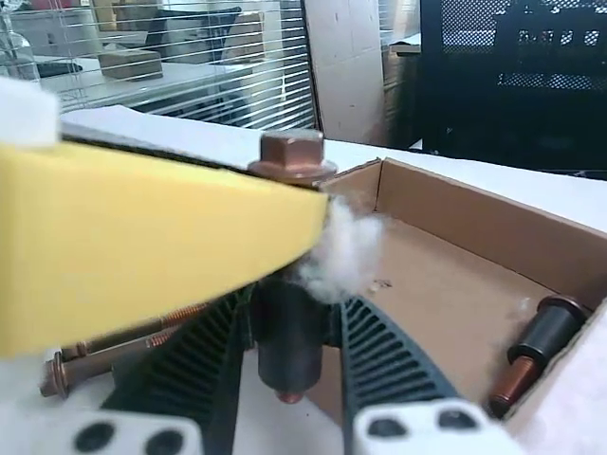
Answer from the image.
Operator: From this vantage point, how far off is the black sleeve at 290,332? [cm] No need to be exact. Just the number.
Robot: 11
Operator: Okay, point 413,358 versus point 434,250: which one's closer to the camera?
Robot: point 413,358
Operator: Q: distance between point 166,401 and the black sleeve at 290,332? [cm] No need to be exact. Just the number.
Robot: 4
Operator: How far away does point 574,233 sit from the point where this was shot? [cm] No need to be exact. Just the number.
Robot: 22
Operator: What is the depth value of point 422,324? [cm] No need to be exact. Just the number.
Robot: 22
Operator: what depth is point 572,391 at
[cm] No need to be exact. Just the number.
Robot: 18
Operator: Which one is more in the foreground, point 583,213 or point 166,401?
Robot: point 166,401
